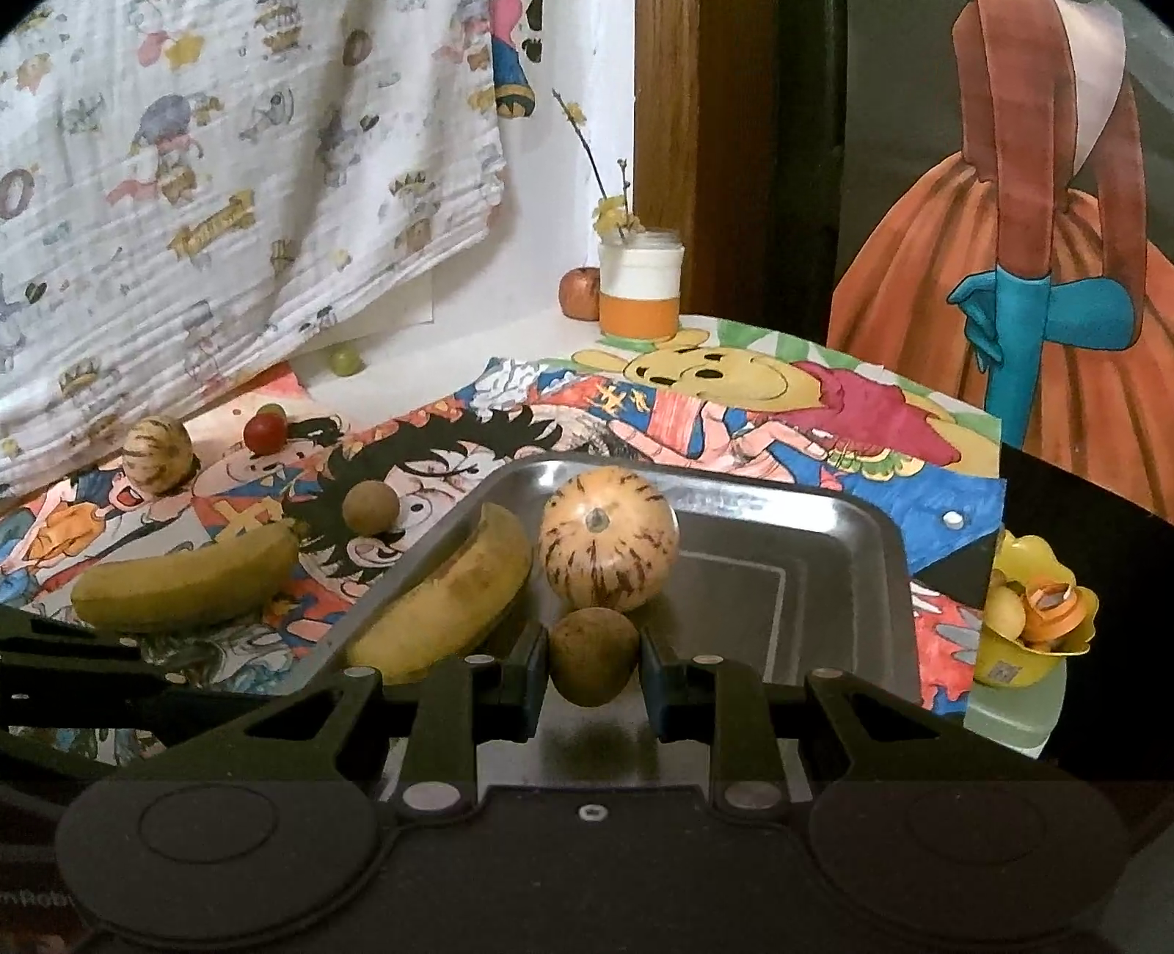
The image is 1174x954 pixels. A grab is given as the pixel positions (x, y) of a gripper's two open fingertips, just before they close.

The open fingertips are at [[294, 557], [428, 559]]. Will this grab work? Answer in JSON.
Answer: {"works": false, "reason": "misses"}

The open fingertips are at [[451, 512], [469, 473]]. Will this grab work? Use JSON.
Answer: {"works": false, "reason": "misses"}

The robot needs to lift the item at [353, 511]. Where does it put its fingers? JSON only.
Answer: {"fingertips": [[314, 520], [440, 514]]}

